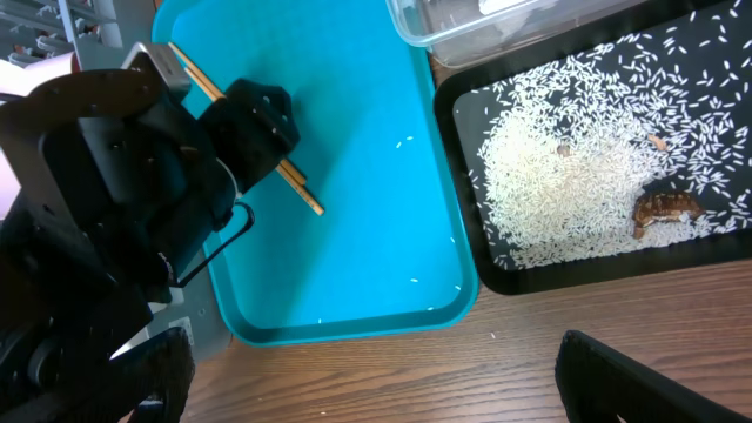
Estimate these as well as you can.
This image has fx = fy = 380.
Distance from the claw tips to the black tray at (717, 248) is estimated at 0.31 m.
